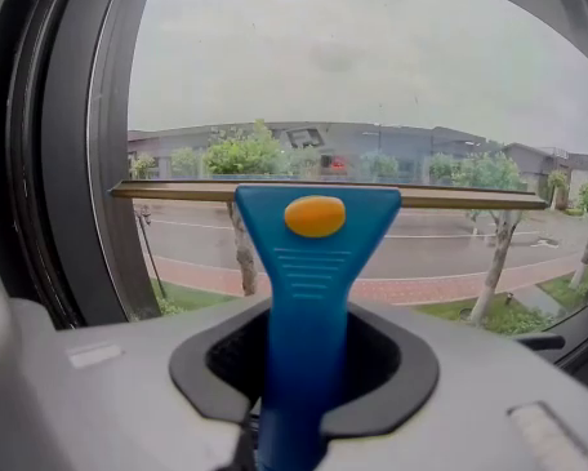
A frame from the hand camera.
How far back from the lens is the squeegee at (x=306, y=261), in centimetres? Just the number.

8.3

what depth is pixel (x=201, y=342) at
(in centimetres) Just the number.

5.8

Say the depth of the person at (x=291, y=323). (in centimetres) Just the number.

no person visible

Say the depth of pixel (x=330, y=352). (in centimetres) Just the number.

7.4

